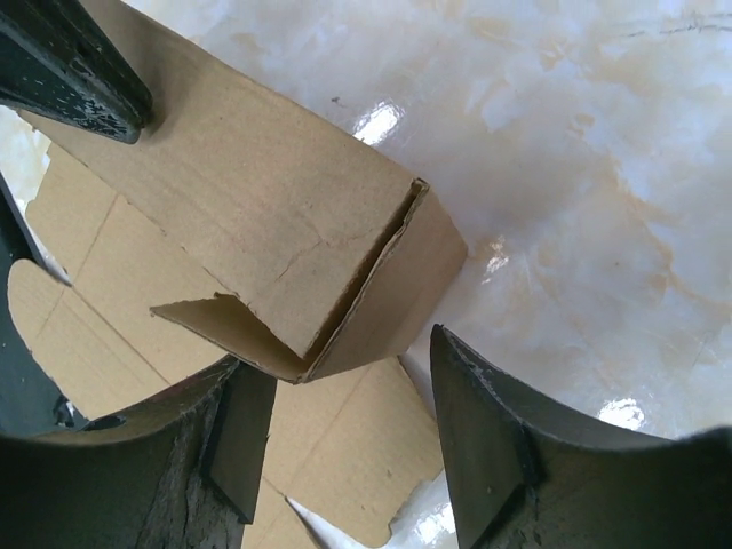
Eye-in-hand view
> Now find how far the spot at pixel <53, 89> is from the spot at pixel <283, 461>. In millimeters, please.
Approximately 167 mm.
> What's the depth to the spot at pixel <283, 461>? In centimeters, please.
Approximately 20.5 cm.
